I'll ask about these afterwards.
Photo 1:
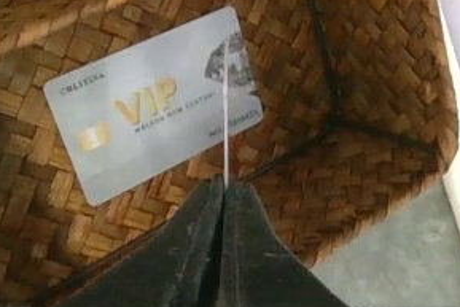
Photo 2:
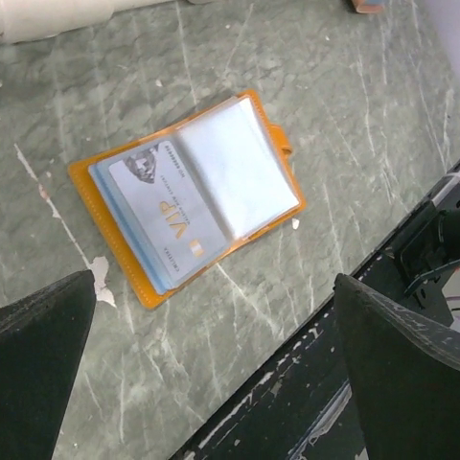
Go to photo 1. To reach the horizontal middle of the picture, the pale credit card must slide right.
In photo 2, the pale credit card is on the left.
